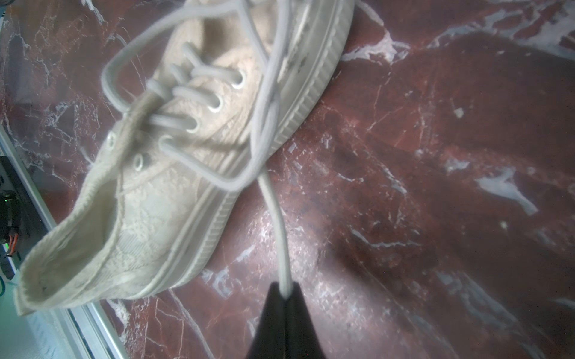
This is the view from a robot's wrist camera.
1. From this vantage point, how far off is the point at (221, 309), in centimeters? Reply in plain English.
The point at (221, 309) appears at a camera distance of 16.3 cm.
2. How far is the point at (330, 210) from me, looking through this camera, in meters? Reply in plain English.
The camera sees the point at (330, 210) at a depth of 0.131 m.
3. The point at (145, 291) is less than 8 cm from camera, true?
nope
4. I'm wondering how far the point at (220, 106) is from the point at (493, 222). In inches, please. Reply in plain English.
The real-world distance between the point at (493, 222) and the point at (220, 106) is approximately 5.8 in.
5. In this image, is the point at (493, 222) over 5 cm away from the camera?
yep
